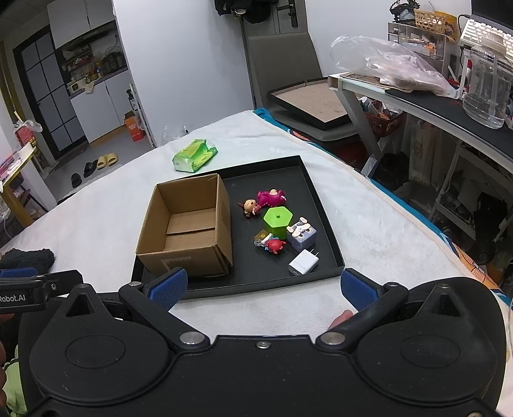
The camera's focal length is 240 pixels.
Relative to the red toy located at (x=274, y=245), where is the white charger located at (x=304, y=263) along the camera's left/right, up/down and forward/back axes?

Right: 1.9 inches / down: 1.1 inches / back: 1.1 inches

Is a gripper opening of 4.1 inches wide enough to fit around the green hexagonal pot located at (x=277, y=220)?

Yes

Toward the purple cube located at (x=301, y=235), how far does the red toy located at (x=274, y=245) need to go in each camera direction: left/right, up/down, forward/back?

Right: 1.9 inches / up: 0.7 inches / back: 0.3 inches

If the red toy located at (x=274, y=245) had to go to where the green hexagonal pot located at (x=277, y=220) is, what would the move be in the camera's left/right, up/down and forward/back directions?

Right: 0.2 inches / up: 1.7 inches / forward: 0.5 inches

